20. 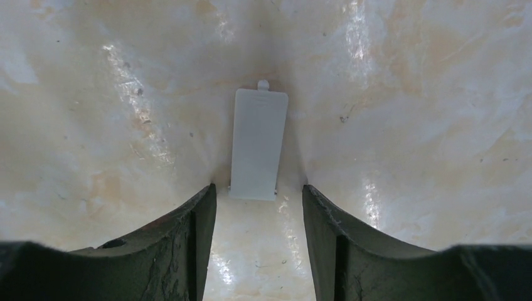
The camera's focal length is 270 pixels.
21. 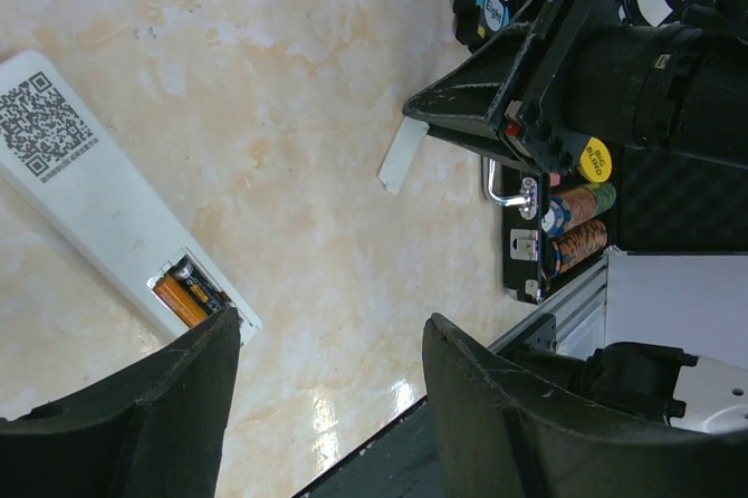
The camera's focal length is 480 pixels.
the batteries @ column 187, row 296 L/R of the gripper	left
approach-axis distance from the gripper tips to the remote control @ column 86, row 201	0.048m
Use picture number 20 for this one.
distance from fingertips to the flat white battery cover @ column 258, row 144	0.028m
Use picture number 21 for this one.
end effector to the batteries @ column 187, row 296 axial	0.043m
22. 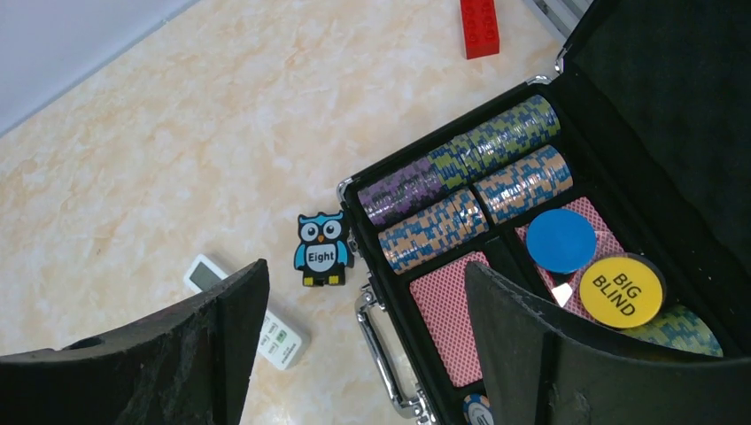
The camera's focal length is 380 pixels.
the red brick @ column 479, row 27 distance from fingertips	0.318m
